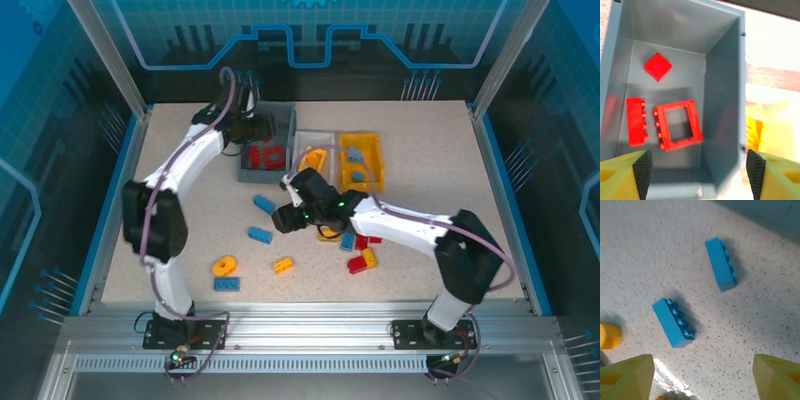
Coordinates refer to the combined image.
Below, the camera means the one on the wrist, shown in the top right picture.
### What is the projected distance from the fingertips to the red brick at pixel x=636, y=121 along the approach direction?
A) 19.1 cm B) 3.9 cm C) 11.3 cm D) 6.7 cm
C

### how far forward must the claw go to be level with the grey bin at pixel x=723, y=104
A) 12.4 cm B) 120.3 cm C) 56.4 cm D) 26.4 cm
A

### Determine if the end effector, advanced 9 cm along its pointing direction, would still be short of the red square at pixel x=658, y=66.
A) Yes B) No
A

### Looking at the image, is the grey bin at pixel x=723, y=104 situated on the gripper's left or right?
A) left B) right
B

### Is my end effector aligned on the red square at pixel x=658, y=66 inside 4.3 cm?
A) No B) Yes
A

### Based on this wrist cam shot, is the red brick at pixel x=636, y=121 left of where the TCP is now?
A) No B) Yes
B

